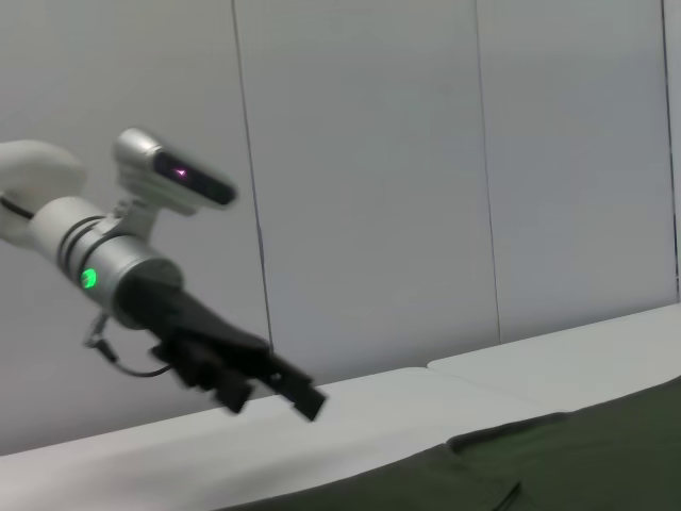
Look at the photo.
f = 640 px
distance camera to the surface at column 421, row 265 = 1001 millimeters.
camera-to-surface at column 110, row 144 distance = 816 millimeters.
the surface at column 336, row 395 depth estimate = 820 millimeters.
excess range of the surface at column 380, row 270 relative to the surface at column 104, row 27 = 163 millimeters.
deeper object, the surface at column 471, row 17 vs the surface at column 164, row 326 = The surface at column 471, row 17.
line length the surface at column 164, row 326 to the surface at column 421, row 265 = 573 millimeters.
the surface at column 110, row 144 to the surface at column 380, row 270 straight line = 415 millimeters.
